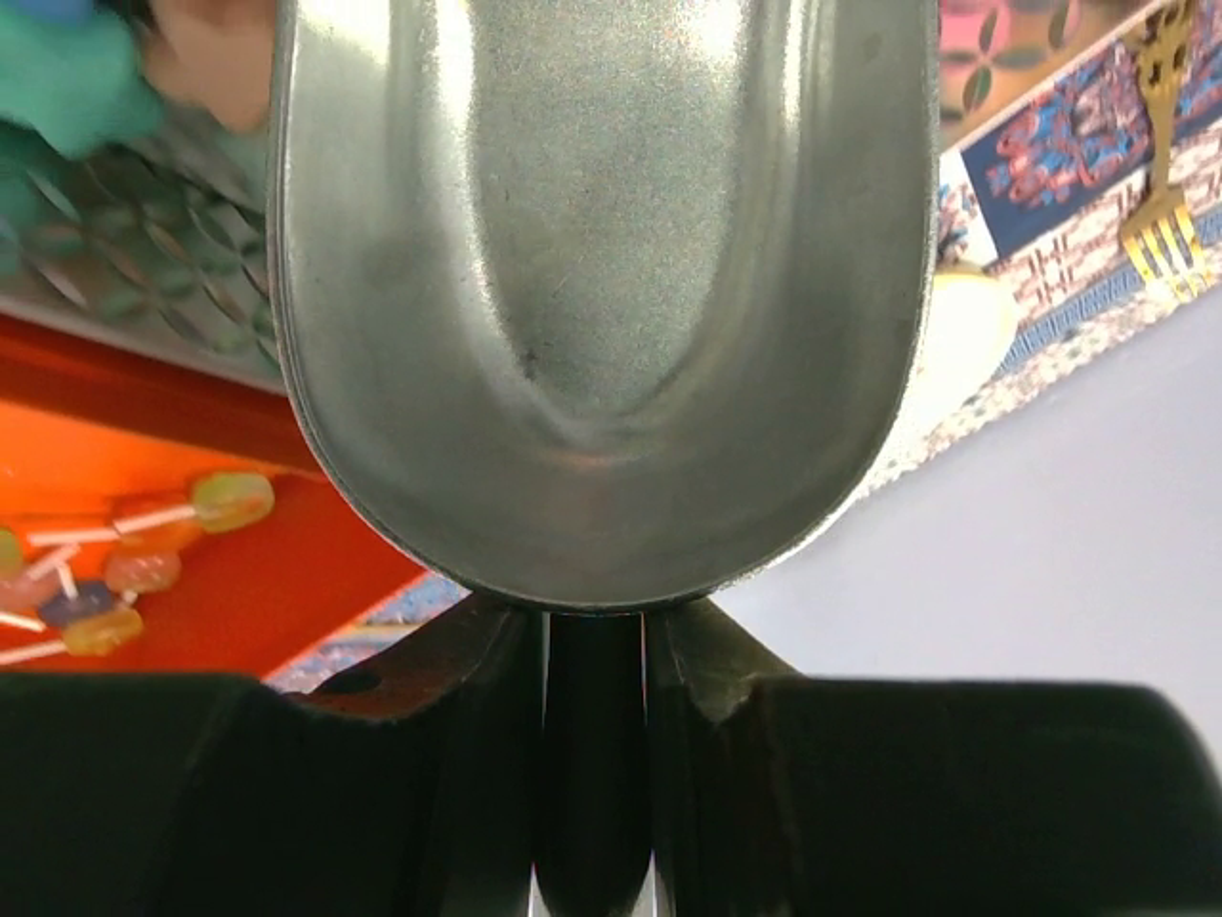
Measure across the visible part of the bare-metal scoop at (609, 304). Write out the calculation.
Actual span ≈ 8.4 cm
Edge pixels: (275, 304), (923, 304)
Span in pixels = 923 - 275 = 648 px
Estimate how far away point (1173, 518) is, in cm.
43.5
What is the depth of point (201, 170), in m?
0.128
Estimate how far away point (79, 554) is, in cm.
22.1
